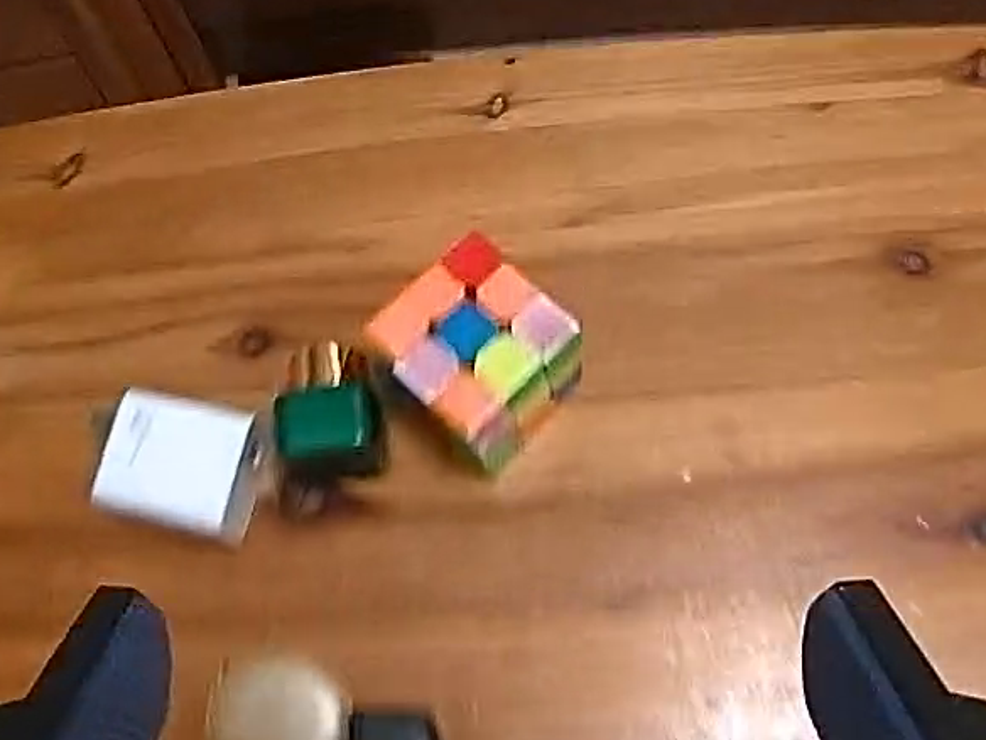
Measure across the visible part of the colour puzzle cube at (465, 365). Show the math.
True span ≈ 5.4 cm
Opposite edges: (425, 408), (538, 289)
Apparent span = sqrt((538 - 425)^2 + (408 - 289)^2) = 164 px
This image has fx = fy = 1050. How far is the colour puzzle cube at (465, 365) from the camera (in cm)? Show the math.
Depth = focal length * true span / apparent span = 1050 * 5.4 / 164 = 34.6 cm
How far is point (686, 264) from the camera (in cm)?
40.8
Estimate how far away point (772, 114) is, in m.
0.43
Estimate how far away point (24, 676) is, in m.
0.36
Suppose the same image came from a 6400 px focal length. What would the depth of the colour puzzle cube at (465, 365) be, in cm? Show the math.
Depth = focal length * true span / apparent span = 6400 * 5.4 / 164 = 210.7 cm
